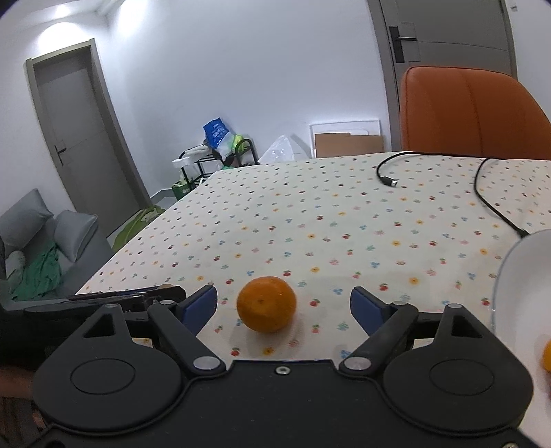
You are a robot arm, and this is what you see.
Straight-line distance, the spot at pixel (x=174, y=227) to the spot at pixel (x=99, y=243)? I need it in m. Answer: 1.320 meters.
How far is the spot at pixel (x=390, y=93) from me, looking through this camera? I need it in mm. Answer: 1281 millimeters.
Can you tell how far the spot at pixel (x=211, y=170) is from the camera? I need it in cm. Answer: 212.4 centimeters.
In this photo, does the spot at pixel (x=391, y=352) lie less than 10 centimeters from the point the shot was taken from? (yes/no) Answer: Yes.
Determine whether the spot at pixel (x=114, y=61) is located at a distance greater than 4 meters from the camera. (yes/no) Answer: No.
